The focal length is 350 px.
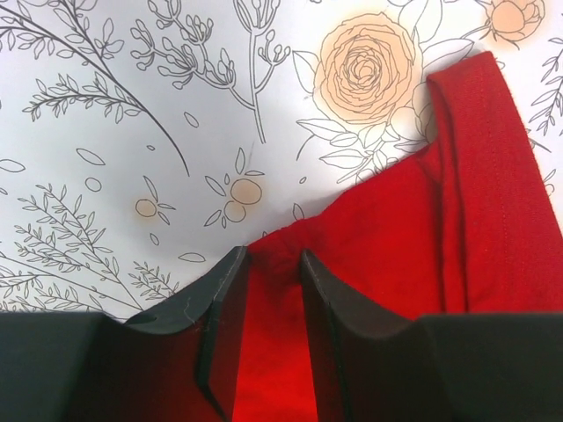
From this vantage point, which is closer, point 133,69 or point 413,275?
point 133,69

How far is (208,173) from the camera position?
13.9cm

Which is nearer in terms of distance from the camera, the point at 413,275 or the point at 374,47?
the point at 374,47

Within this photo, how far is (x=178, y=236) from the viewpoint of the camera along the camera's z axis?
14.9 centimetres

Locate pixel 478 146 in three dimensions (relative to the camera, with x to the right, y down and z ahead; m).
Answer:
(0.080, -0.027, 0.134)

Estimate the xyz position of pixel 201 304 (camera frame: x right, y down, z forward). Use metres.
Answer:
(-0.018, 0.022, 0.084)

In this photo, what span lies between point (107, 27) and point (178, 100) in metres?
0.033

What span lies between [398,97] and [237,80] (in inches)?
2.42

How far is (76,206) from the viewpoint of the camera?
142 millimetres

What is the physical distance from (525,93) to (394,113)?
5.2 cm

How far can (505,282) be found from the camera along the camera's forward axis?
0.501 feet

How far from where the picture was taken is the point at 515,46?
127mm

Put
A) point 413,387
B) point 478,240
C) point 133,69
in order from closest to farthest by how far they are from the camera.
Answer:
point 413,387 < point 133,69 < point 478,240

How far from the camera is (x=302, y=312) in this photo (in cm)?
16.1

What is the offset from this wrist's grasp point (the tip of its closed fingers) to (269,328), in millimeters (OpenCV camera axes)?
(-1, 36, 15)

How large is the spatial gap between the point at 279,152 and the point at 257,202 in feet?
0.075

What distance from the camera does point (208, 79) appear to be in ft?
0.414

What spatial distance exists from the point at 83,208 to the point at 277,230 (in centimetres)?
8.2

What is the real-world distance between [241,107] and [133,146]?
0.045m

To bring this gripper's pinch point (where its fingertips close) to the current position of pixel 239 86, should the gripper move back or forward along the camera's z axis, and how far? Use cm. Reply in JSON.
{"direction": "back", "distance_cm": 2.2}

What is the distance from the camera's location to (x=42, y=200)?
0.140 meters

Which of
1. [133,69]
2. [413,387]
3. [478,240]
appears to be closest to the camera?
[413,387]

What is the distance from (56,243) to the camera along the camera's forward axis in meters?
0.147

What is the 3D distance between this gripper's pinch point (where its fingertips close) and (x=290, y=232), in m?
0.013

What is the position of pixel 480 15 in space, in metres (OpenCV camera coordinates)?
(0.074, -0.071, 0.122)

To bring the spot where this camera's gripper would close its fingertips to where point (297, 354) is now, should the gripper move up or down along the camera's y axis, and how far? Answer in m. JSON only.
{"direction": "down", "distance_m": 0.051}
